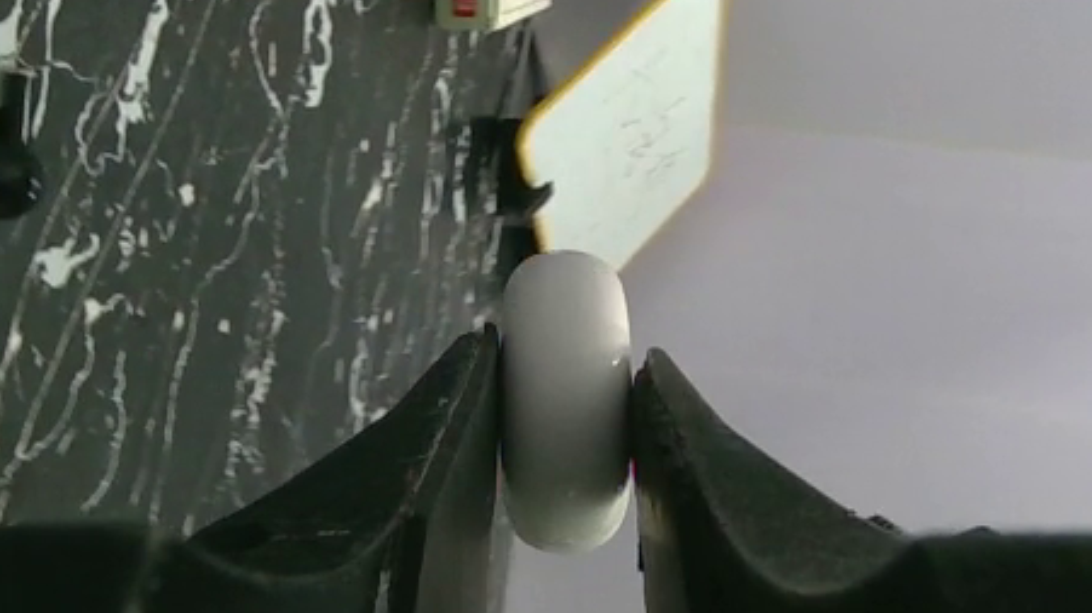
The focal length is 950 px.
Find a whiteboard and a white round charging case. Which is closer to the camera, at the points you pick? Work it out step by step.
Whiteboard: pixel (642, 127), depth ~ 71.1 cm
White round charging case: pixel (565, 417), depth ~ 13.7 cm
Comparison: 13.7 < 71.1
Closer: white round charging case
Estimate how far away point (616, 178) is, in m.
0.729
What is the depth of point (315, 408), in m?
0.377
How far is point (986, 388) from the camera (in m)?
0.841
